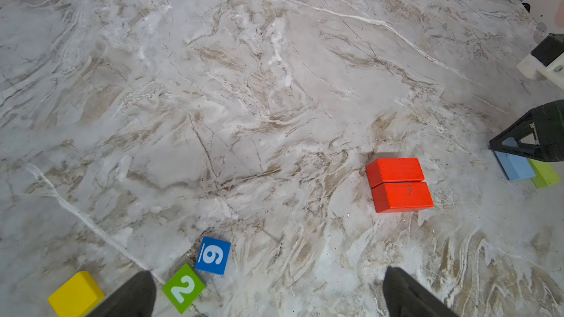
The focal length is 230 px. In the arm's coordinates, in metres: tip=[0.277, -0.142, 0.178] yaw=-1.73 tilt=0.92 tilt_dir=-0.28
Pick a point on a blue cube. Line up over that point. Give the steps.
Blue cube: pixel (213, 252)
Spot straight below the gripper: (242, 279)
Error right in the picture ~ -0.032 m
Error up in the picture ~ 0.023 m
Picture right, in the arm's axes = (cos(yaw), sin(yaw)) = (cos(-1.73), sin(-1.73)) = (-0.159, -0.987)
Picture up, in the arm's axes = (-sin(yaw), cos(yaw)) = (0.987, -0.159)
Move = error right * picture right + error up * picture up = -0.032 * (-0.159, -0.987) + 0.023 * (0.987, -0.159) = (0.028, 0.028) m
Target = tip + move = (0.277, -0.142) + (0.028, 0.028) = (0.305, -0.114) m
Length of the move = sqrt(0.028**2 + 0.028**2) = 0.040 m
Lined up to begin with (within 0.02 m)? 0.040 >= 0.02, so no
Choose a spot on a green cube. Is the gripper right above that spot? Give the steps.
Green cube: pixel (186, 286)
Spot straight below the gripper: (242, 279)
Error right in the picture ~ -0.055 m
Error up in the picture ~ -0.005 m
Picture right, in the arm's axes = (cos(yaw), sin(yaw)) = (cos(-1.73), sin(-1.73)) = (-0.159, -0.987)
Picture up, in the arm's axes = (-sin(yaw), cos(yaw)) = (0.987, -0.159)
Move = error right * picture right + error up * picture up = -0.055 * (-0.159, -0.987) + (-0.005) * (0.987, -0.159) = (0.004, 0.055) m
Target = tip + move = (0.277, -0.142) + (0.004, 0.055) = (0.281, -0.087) m
Length of the move = sqrt(0.004**2 + 0.055**2) = 0.055 m
Lined up (within 0.02 m)? 0.055 >= 0.02, so no
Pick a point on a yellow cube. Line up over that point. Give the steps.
Yellow cube: pixel (73, 300)
Spot straight below the gripper: (242, 279)
Error right in the picture ~ -0.152 m
Error up in the picture ~ -0.014 m
Picture right, in the arm's axes = (cos(yaw), sin(yaw)) = (cos(-1.73), sin(-1.73)) = (-0.159, -0.987)
Picture up, in the arm's axes = (-sin(yaw), cos(yaw)) = (0.987, -0.159)
Move = error right * picture right + error up * picture up = -0.152 * (-0.159, -0.987) + (-0.014) * (0.987, -0.159) = (0.010, 0.152) m
Target = tip + move = (0.277, -0.142) + (0.010, 0.152) = (0.287, 0.010) m
Length of the move = sqrt(0.010**2 + 0.152**2) = 0.152 m
Lined up to begin with (within 0.02 m)? 0.152 >= 0.02, so no
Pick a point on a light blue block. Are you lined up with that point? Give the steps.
Light blue block: pixel (515, 165)
Spot straight below the gripper: (242, 279)
Error right in the picture ~ 0.395 m
Error up in the picture ~ 0.137 m
Picture right, in the arm's axes = (cos(yaw), sin(yaw)) = (cos(-1.73), sin(-1.73)) = (-0.159, -0.987)
Picture up, in the arm's axes = (-sin(yaw), cos(yaw)) = (0.987, -0.159)
Move = error right * picture right + error up * picture up = 0.395 * (-0.159, -0.987) + 0.137 * (0.987, -0.159) = (0.072, -0.412) m
Target = tip + move = (0.277, -0.142) + (0.072, -0.412) = (0.349, -0.554) m
Length of the move = sqrt(0.072**2 + (-0.412)**2) = 0.418 m
Lined up (within 0.02 m)? 0.418 >= 0.02, so no
